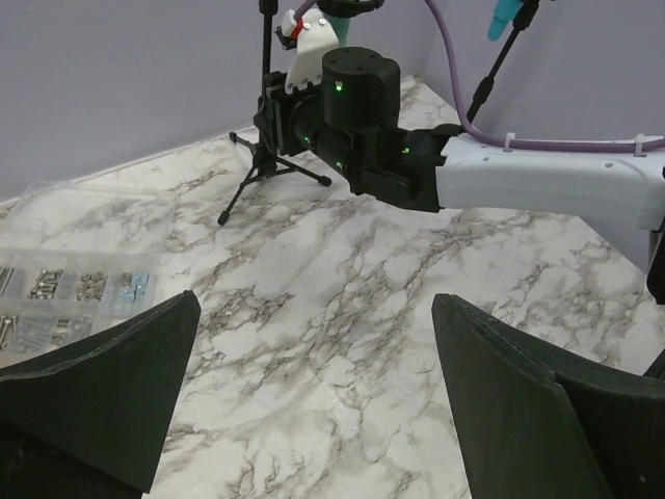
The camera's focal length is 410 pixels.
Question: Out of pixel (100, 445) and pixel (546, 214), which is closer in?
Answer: Pixel (100, 445).

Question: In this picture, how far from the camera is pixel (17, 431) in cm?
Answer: 6.5 cm.

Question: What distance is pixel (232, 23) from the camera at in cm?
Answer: 58.4 cm.

